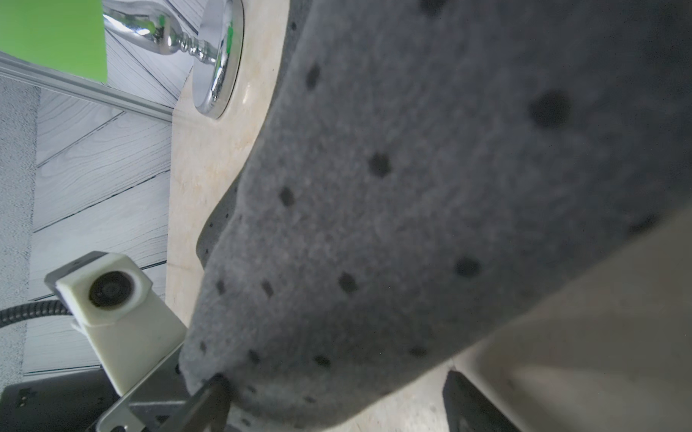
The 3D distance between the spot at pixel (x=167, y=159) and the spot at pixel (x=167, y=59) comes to 228 mm.
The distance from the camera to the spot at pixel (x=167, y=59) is 504 mm.
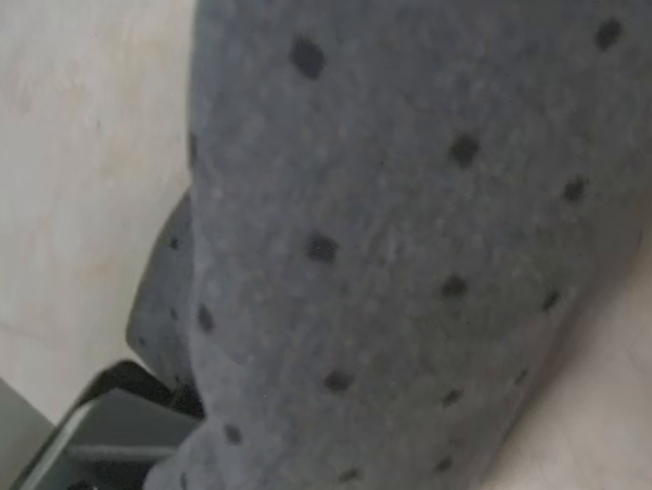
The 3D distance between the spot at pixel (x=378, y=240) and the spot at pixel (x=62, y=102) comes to 447 mm.
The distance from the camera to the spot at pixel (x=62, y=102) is 503 mm.
